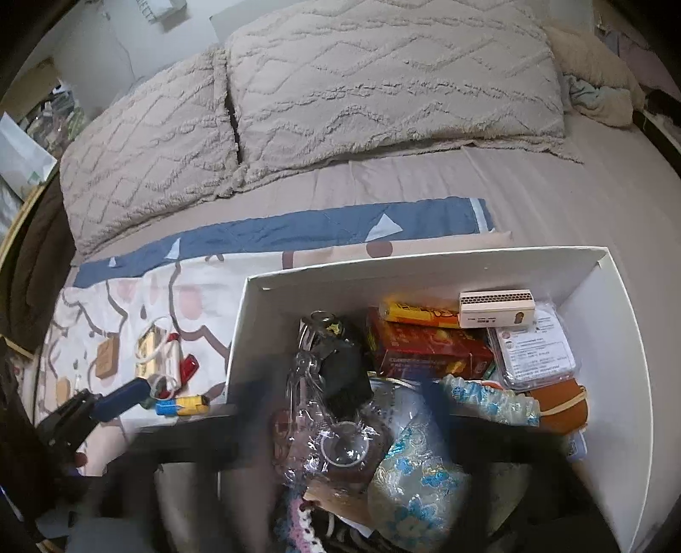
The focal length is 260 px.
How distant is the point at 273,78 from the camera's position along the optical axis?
1.137 ft

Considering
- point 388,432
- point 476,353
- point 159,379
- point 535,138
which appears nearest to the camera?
point 388,432

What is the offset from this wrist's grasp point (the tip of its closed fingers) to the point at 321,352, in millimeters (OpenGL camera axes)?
(-15, -3, -42)

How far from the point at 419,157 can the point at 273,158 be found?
0.832 feet

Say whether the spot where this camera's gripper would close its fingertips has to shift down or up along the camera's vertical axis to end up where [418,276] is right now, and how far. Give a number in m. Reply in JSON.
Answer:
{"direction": "up", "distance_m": 0.047}

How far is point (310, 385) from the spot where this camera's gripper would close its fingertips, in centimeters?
4.5

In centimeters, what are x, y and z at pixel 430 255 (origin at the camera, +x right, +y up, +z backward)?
(5.0, 2.1, -14.5)

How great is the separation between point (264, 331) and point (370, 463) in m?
0.109

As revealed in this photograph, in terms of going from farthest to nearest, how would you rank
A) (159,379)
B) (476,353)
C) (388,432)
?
(159,379), (476,353), (388,432)

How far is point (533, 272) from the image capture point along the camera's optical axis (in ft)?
0.480

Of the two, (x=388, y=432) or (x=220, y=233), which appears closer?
(x=388, y=432)

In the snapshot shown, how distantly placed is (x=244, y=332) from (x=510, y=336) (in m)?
0.183

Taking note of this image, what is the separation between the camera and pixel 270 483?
143mm

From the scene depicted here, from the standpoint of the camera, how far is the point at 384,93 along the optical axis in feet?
1.091

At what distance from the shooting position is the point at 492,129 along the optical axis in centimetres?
32.5

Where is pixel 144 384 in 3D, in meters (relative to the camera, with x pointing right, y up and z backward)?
(-0.152, -0.070, -0.150)

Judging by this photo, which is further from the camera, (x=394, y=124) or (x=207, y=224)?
(x=207, y=224)

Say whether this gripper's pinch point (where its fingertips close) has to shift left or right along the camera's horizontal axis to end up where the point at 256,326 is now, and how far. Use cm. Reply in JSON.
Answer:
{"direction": "left", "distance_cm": 5.8}

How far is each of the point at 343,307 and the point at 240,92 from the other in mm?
495

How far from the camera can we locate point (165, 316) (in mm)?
303

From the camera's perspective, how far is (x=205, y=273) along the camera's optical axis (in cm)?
28.5

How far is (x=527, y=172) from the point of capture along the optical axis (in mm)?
308

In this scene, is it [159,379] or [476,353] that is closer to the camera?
[476,353]

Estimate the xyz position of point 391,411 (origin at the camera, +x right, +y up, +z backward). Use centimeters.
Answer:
(2.9, -7.0, -14.3)

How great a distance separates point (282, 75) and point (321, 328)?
0.450 meters

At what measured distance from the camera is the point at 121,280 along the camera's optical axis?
0.368 m

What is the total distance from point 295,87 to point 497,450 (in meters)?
0.514
